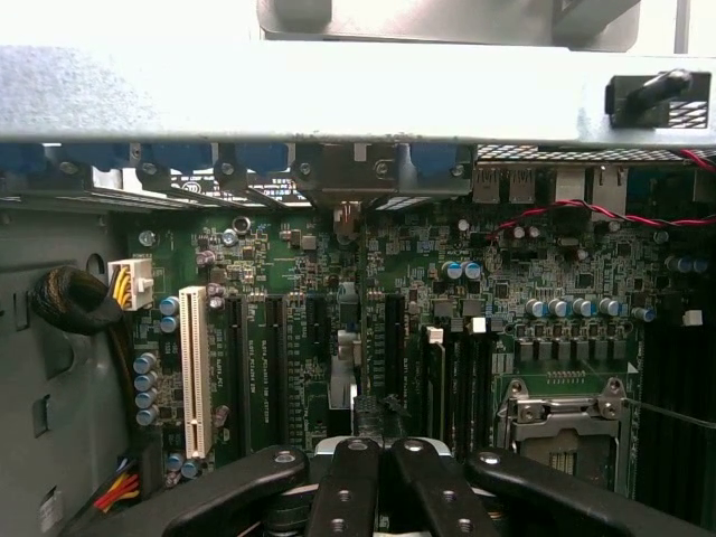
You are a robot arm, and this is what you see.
what is distance of pixel <580, 78> to the camera
(in metres) No need to be exact.
Answer: 0.08 meters
what is distance of pixel <212, 375> to the camera
(in metres) No need to be exact.
Answer: 0.23 meters
what is distance of pixel <241, 24> to the camera
(in metres) No need to be exact.
Answer: 0.23 meters
what is distance of pixel <142, 256> to the camera
(in metres) No need to be exact.
Answer: 0.22 meters
what is distance of pixel <99, 189> to the camera
(in metres) No need to be exact.
Answer: 0.12 meters
what is distance of pixel <262, 206> to the camera
(in metres) No need to be exact.
Answer: 0.22 meters
